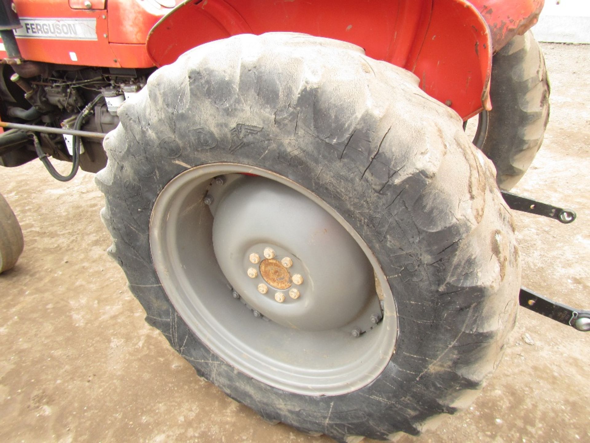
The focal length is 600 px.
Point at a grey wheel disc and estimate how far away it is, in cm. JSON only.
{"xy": [273, 289], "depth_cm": 160.0}
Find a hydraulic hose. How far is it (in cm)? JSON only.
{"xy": [75, 142], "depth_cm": 215.2}
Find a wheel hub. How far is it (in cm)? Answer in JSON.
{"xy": [294, 245], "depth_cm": 148.3}
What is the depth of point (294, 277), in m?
1.527
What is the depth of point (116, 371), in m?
1.936
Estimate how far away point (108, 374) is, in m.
1.925
